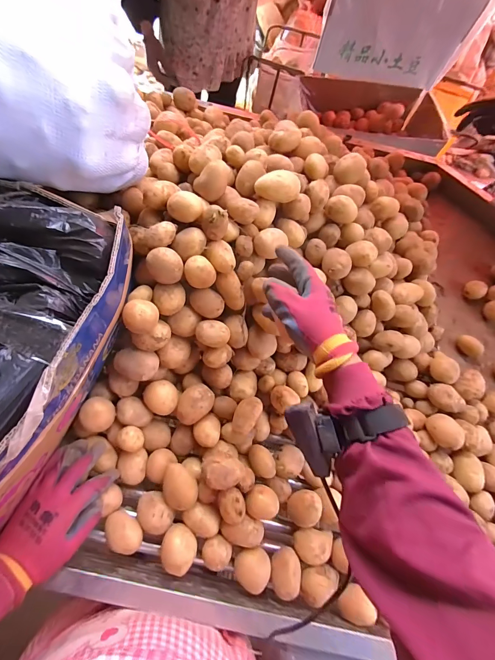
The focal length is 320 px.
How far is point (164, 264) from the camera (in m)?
0.424
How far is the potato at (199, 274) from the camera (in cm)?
45.2
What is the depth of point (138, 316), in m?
0.411
